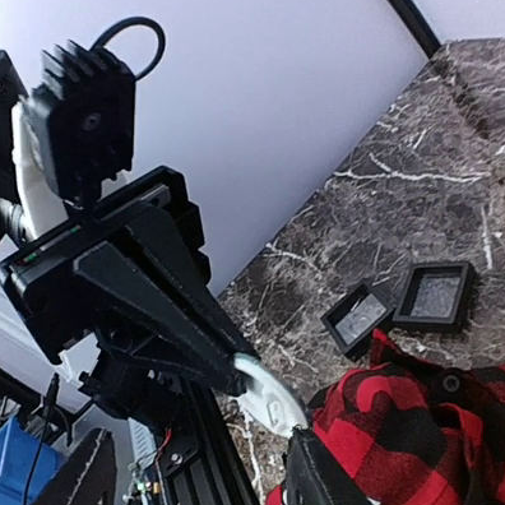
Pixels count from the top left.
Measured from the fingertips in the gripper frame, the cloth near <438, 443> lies 113 millimeters to the right, 79 millimeters down and 47 millimeters forward.
